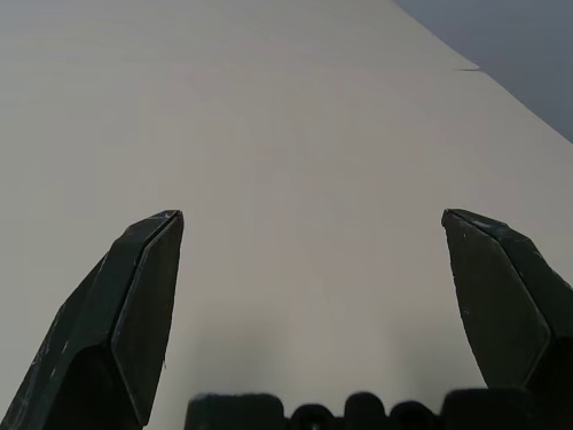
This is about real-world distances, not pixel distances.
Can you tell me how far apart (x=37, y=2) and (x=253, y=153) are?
34.6cm

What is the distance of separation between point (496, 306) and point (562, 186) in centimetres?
23.0

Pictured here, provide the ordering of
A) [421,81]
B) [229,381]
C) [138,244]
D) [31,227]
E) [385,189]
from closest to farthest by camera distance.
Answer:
[138,244]
[229,381]
[31,227]
[385,189]
[421,81]

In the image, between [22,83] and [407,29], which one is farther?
[407,29]

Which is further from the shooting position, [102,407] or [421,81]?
[421,81]

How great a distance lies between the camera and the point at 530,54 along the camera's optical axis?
0.963 metres

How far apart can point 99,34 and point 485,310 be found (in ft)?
1.357

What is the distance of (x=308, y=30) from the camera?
46.5cm

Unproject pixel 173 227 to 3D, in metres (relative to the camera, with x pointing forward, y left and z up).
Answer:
(0.115, 0.029, -0.003)

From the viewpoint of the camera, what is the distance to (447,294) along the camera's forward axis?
0.202 metres

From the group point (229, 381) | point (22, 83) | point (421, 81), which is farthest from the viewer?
point (421, 81)

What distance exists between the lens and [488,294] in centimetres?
9.9

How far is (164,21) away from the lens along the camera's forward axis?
445 millimetres

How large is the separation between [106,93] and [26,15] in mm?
193

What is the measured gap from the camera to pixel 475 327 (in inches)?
4.14

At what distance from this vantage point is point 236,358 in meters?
0.168

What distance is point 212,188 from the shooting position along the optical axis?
0.243 metres

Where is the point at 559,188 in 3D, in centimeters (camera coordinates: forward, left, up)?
(27.9, -16.9, 1.6)

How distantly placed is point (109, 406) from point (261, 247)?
0.134 metres

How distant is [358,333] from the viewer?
0.181 m

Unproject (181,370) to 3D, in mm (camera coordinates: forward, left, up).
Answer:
(162, 37, -55)

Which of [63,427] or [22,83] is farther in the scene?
[22,83]

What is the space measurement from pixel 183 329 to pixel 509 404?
134 mm
